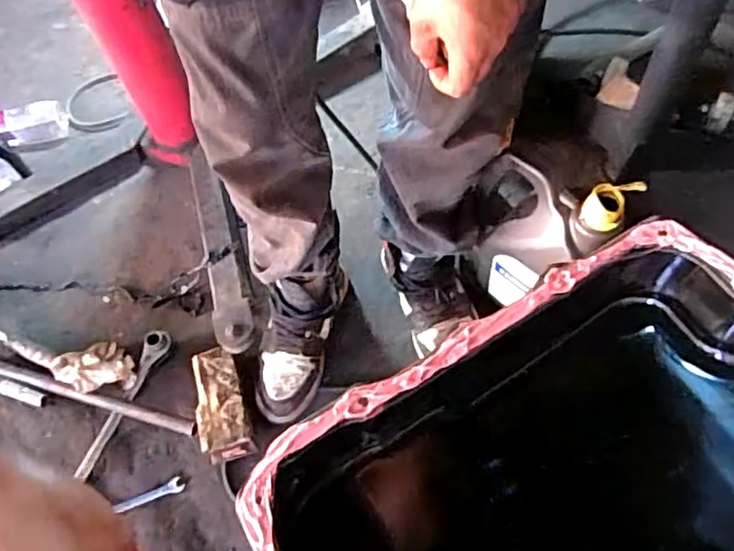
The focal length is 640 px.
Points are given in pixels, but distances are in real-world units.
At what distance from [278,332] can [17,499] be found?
0.75 m

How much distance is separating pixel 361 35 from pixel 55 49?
0.73 meters

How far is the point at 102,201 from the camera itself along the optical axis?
47.31 inches

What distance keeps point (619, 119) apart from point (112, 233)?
924 mm

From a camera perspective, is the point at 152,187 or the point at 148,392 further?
the point at 152,187

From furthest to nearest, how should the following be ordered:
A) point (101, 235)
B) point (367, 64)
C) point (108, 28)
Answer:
1. point (367, 64)
2. point (101, 235)
3. point (108, 28)

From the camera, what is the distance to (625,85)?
1.07 m

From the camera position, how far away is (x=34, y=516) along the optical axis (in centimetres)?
19.9

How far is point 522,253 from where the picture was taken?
32.77 inches

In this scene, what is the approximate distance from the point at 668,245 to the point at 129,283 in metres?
0.95

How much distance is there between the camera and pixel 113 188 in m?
1.23

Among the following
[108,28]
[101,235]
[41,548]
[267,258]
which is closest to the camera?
[41,548]

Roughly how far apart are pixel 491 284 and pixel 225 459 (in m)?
0.47

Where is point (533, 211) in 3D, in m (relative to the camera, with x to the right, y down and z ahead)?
(0.210, -0.081, 0.806)

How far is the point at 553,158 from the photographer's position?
3.894ft

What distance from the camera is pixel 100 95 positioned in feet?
4.50

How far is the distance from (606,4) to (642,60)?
0.29m

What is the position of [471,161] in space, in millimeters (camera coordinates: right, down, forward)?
(118, -129, 718)

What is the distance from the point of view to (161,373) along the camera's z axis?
101.5 cm

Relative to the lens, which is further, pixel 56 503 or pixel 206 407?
pixel 206 407

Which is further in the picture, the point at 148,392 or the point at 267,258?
the point at 148,392

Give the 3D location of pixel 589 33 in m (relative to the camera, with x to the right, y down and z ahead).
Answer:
(0.471, -0.512, 1.352)

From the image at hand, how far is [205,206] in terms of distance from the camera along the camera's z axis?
111.7cm
